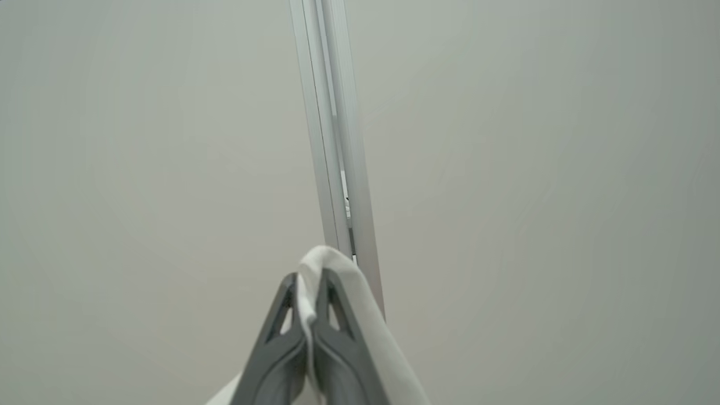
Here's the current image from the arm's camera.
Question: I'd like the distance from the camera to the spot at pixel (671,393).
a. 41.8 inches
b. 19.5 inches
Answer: b. 19.5 inches

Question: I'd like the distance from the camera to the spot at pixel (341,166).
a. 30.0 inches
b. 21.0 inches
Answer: b. 21.0 inches

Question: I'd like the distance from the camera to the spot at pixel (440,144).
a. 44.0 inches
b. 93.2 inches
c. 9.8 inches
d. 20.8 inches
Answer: d. 20.8 inches

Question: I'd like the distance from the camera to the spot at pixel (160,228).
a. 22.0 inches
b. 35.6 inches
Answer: a. 22.0 inches

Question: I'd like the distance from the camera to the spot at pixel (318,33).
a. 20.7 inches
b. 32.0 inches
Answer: a. 20.7 inches

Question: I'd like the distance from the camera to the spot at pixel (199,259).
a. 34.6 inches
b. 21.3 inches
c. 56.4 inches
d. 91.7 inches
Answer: b. 21.3 inches

